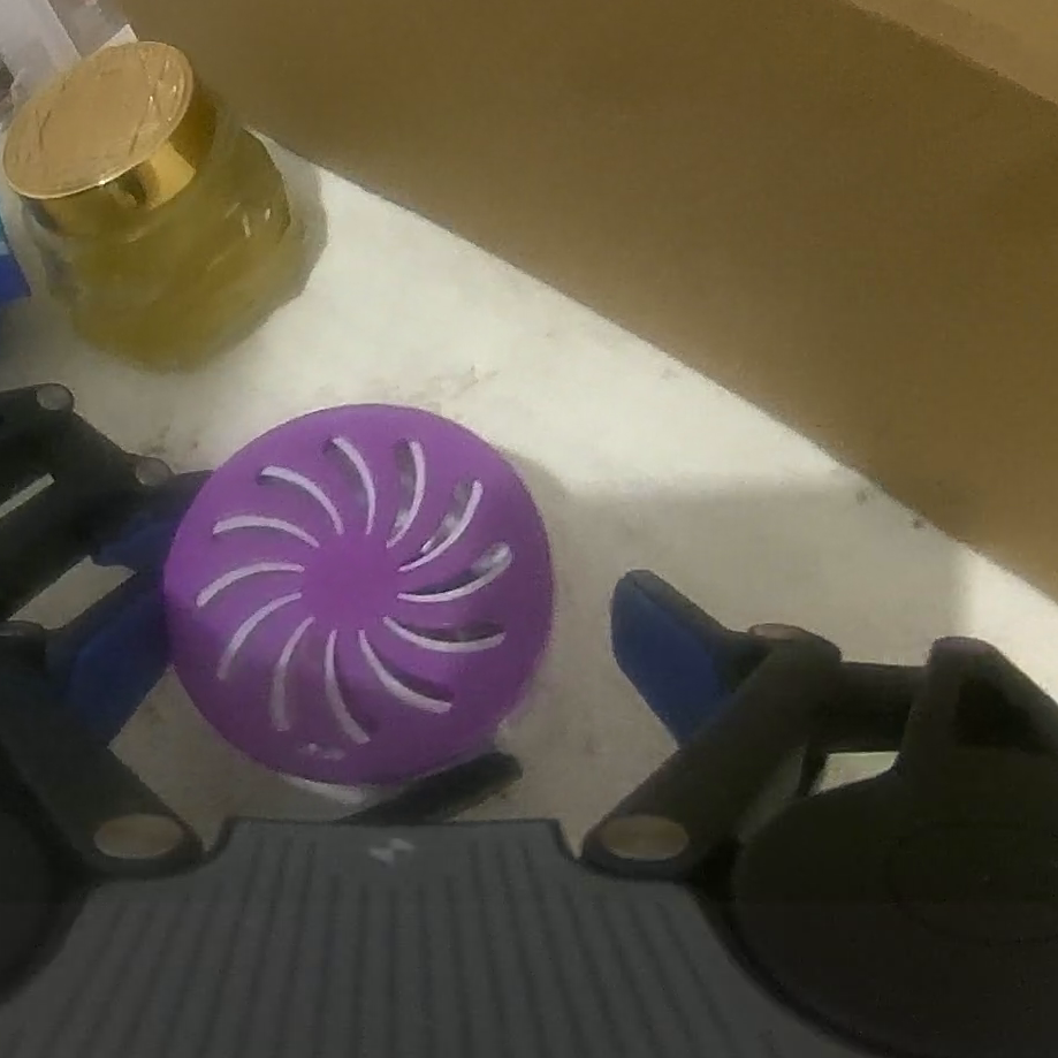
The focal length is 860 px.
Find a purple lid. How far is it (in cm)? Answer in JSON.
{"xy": [356, 584], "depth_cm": 11.2}
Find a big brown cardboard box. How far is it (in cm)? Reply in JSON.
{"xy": [849, 33], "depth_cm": 10.1}
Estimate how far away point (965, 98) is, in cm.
9.4
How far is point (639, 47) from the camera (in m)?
0.132
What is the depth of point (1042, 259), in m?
0.102
